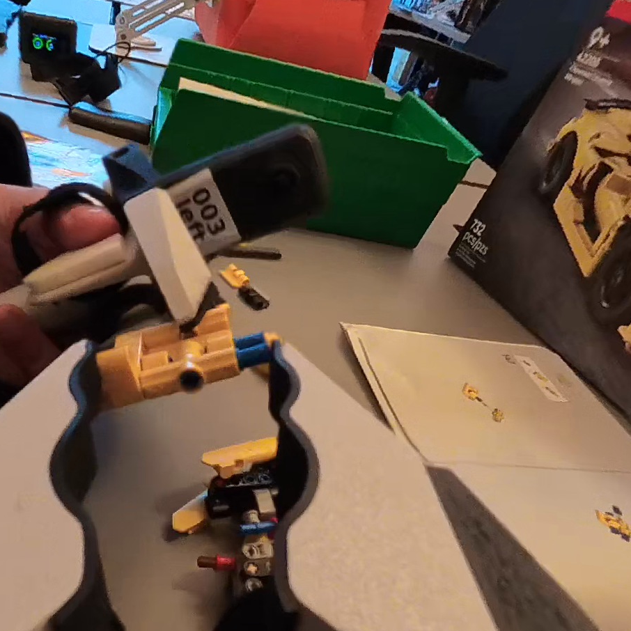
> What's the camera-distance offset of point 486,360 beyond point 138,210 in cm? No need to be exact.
30
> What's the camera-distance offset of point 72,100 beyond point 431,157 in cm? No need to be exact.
10
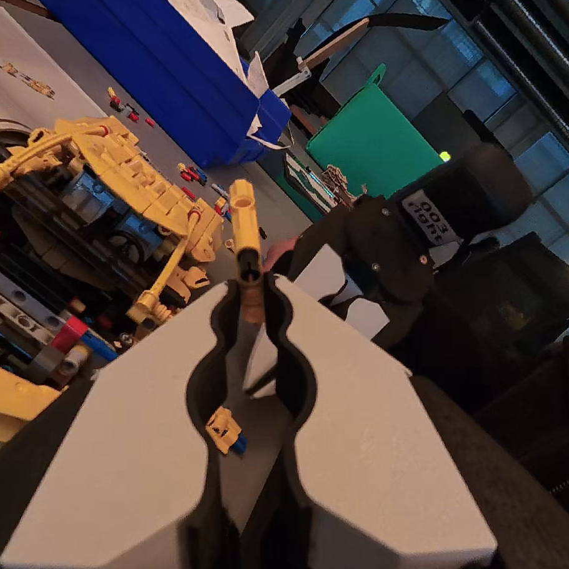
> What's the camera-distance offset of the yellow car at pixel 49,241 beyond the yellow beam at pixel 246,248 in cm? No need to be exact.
7
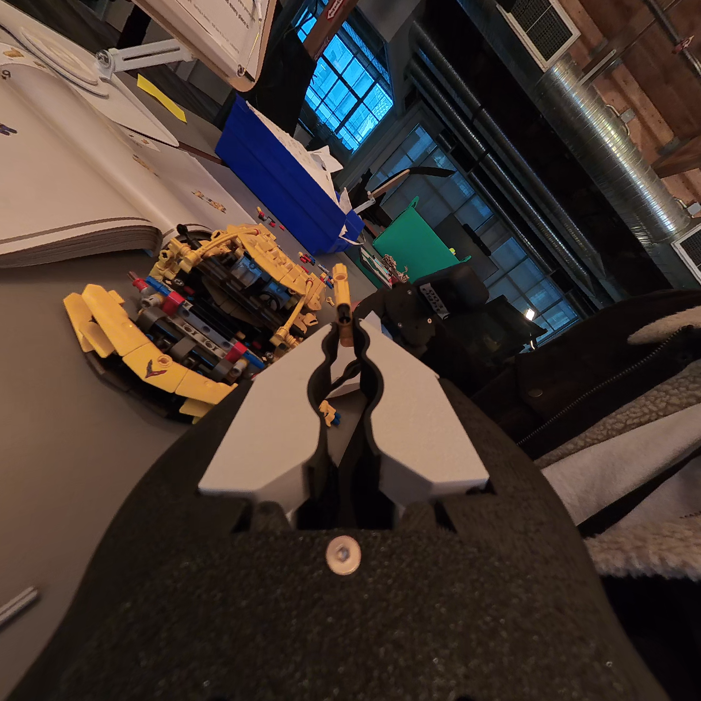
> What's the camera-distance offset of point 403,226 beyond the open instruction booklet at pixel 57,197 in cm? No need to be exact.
126
